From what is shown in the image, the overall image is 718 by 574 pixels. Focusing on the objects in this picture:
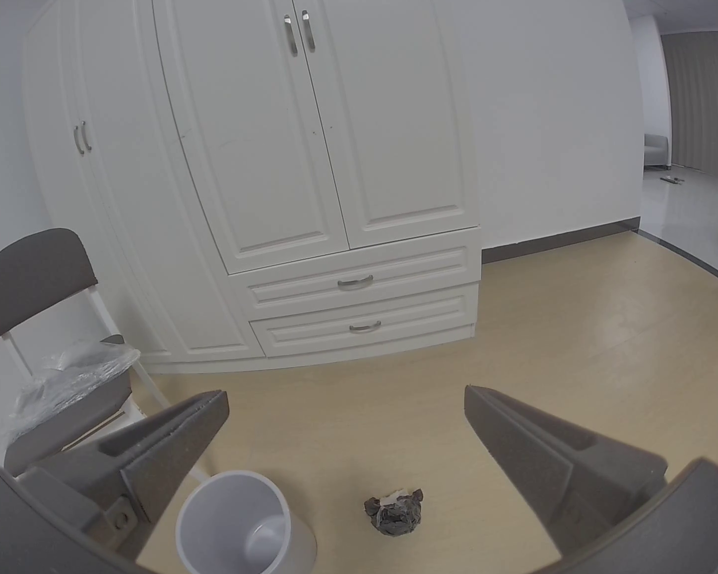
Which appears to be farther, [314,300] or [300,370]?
[300,370]

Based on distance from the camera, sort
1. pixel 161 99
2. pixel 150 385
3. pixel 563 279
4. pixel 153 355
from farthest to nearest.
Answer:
pixel 563 279, pixel 153 355, pixel 150 385, pixel 161 99

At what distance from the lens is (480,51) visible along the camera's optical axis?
85.4cm

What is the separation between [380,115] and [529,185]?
106.4cm

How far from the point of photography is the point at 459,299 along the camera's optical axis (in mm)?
842

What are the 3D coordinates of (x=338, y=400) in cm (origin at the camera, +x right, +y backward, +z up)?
(-6.6, -82.5, -38.0)

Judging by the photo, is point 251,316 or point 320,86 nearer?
point 320,86

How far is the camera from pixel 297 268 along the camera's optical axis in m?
0.758

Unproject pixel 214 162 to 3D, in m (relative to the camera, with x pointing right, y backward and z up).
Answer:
(-0.398, -0.595, 0.337)

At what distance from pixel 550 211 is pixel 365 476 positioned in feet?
5.121

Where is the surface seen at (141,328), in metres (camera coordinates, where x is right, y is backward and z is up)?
(-0.917, -0.876, -0.195)

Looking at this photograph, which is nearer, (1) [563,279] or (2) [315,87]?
(2) [315,87]

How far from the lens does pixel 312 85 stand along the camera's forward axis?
0.517 metres

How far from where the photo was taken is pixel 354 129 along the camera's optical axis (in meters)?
0.580

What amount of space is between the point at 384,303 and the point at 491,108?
1.072 metres

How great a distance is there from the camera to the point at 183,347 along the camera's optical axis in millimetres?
927

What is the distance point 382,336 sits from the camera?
0.912 m

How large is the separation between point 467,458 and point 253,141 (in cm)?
99.4

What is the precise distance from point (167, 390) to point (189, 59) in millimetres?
1254

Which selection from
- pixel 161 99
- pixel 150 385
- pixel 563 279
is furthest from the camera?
pixel 563 279

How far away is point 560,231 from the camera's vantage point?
1.314m

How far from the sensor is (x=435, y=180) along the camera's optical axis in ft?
2.140

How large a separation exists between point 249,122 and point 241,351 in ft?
2.633
